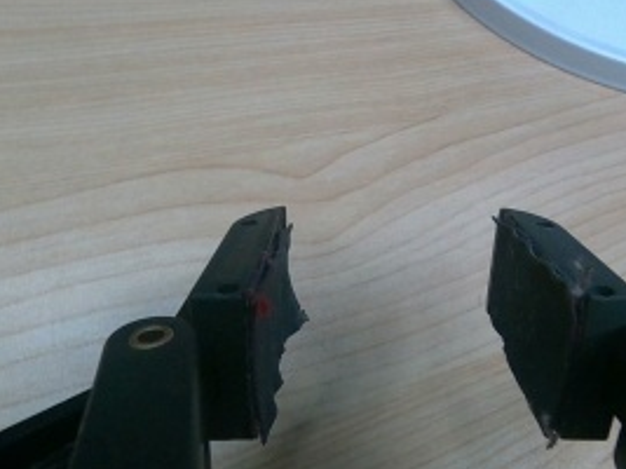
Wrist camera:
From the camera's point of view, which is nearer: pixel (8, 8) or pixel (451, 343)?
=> Pixel (451, 343).
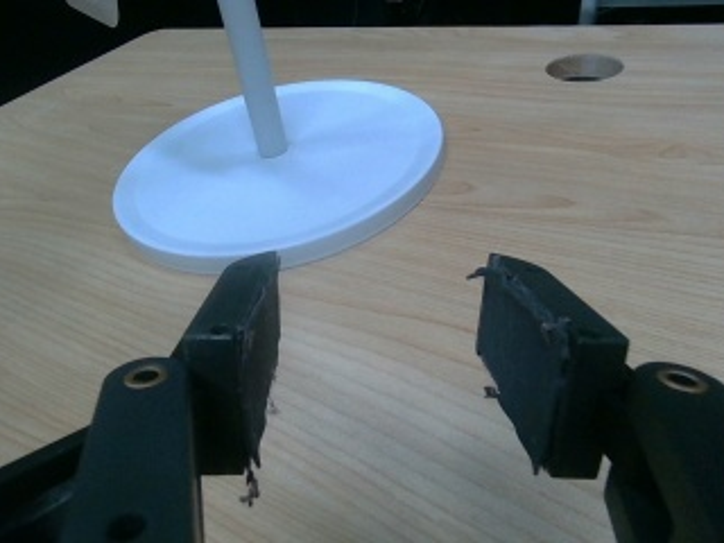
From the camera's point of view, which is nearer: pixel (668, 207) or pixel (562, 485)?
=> Pixel (562, 485).
